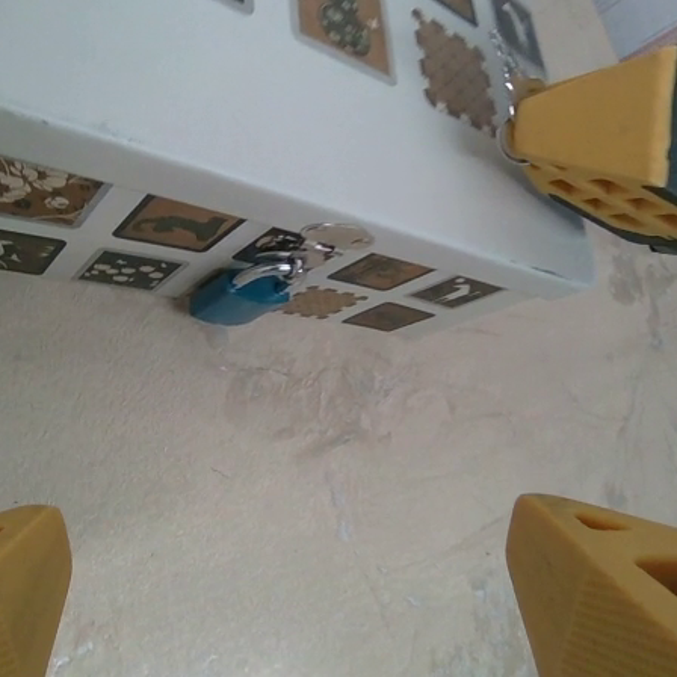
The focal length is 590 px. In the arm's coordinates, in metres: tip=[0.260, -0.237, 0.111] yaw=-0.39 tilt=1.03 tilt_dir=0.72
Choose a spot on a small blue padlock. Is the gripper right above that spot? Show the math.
Small blue padlock: pixel (236, 292)
Where the gripper would land: (77, 543)
Offset right in the picture ≈ 0.026 m
Offset up in the picture ≈ 0.072 m
Picture right, in the arm's axes = (cos(yaw), sin(yaw)) = (cos(-0.39), sin(-0.39)) = (0.925, -0.380)
Picture up, in the arm's axes = (-sin(yaw), cos(yaw)) = (0.380, 0.925)
Move = offset right * picture right + offset up * picture up = 0.026 * (0.925, -0.380) + 0.072 * (0.380, 0.925) = (0.051, 0.057) m
Goal = tip + move = (0.260, -0.237) + (0.051, 0.057) = (0.311, -0.180) m
Length of the move = sqrt(0.051^2 + 0.057^2) = 0.076 m
Lined up (within 0.02 m)? 0.076 >= 0.02, so no
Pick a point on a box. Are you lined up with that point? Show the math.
Box: pixel (105, 88)
Where the gripper would land: (77, 543)
Offset right in the picture ≈ -0.037 m, ignoring height (the point only appears right of the landing spot because of the viewpoint)
Offset up in the picture ≈ 0.079 m
Picture right, in the arm's axes = (cos(yaw), sin(yaw)) = (cos(-0.39), sin(-0.39)) = (0.925, -0.380)
Picture up, in the arm's axes = (-sin(yaw), cos(yaw)) = (0.380, 0.925)
Move = offset right * picture right + offset up * picture up = -0.037 * (0.925, -0.380) + 0.079 * (0.380, 0.925) = (-0.004, 0.087) m
Goal = tip + move = (0.260, -0.237) + (-0.004, 0.087) = (0.256, -0.150) m
Length of the move = sqrt((-0.004)^2 + 0.087^2) = 0.087 m
Lined up (within 0.02 m)? 0.087 >= 0.02, so no
